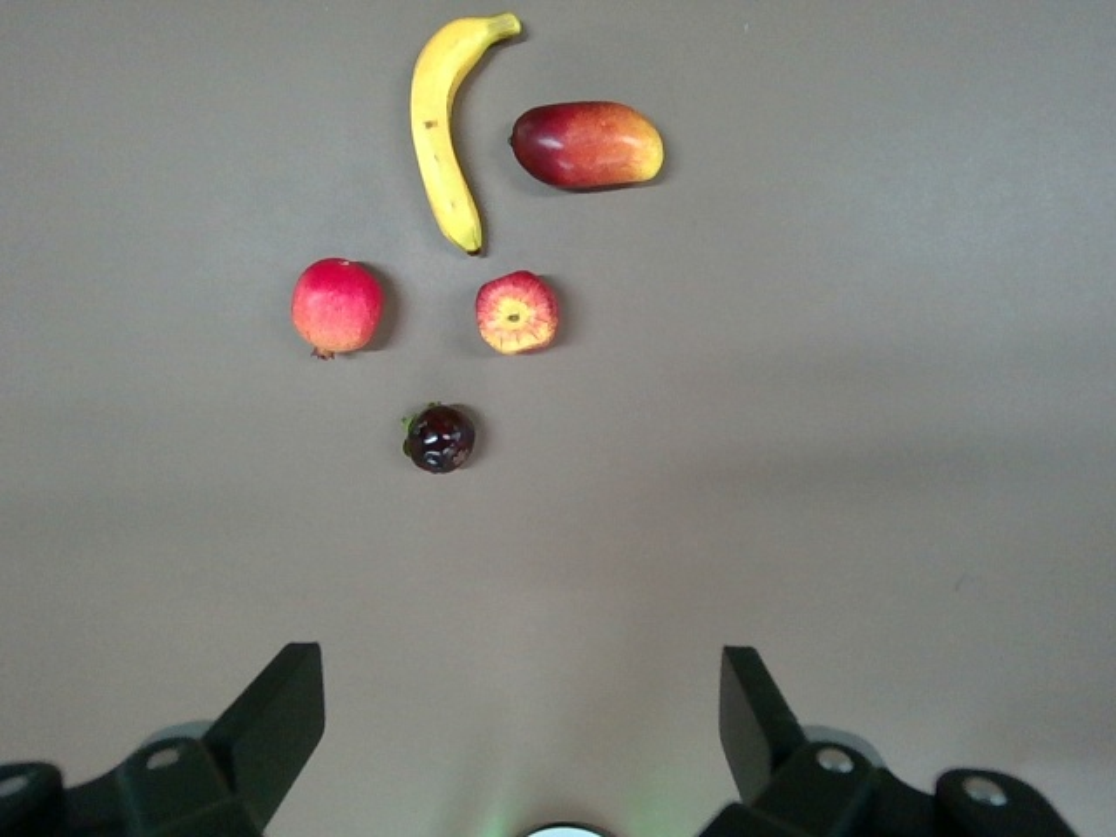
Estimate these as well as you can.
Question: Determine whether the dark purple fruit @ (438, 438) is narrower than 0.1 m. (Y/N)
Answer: Y.

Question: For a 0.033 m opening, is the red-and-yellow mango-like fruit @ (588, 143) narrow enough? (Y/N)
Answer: N.

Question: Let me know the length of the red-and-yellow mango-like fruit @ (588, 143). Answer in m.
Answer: 0.118

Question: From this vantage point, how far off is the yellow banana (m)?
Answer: 0.549

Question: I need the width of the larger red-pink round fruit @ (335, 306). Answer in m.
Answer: 0.074

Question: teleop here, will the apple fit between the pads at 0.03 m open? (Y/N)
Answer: N.

